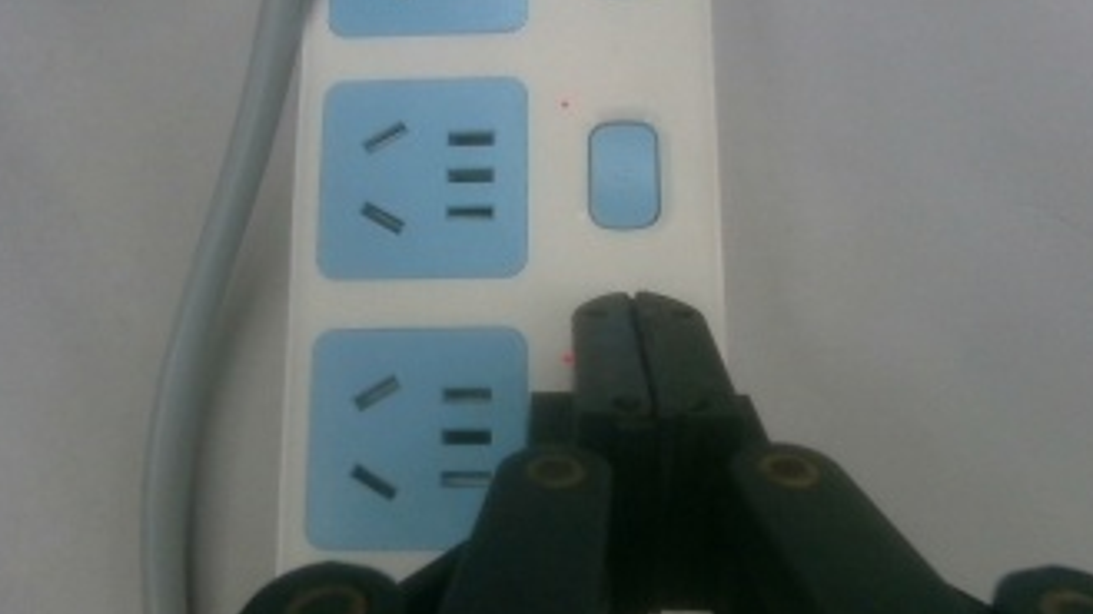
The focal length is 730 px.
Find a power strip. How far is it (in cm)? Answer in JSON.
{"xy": [433, 207], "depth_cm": 11.8}
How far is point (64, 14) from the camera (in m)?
0.160
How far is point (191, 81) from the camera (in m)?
0.156
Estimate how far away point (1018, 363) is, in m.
0.139
